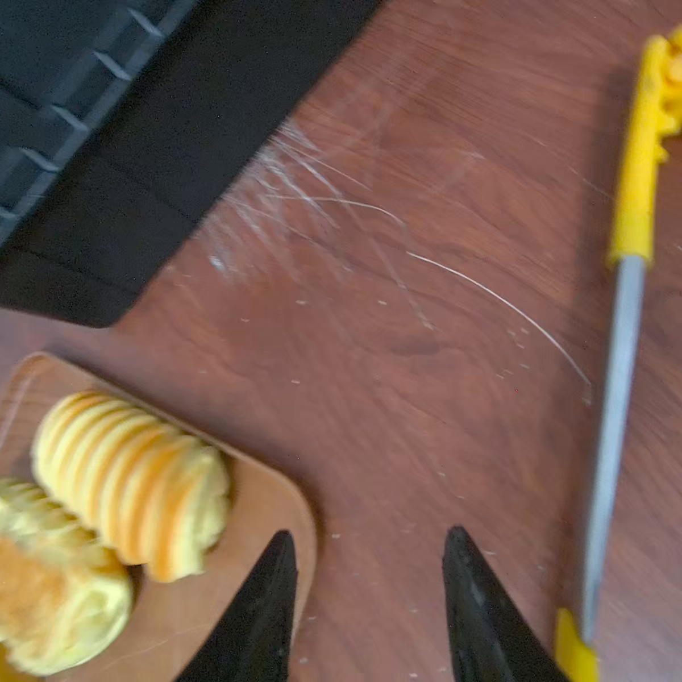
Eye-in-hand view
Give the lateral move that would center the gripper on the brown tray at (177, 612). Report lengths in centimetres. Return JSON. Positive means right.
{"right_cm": -11.3}

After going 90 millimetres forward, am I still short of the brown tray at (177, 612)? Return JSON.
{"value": false}

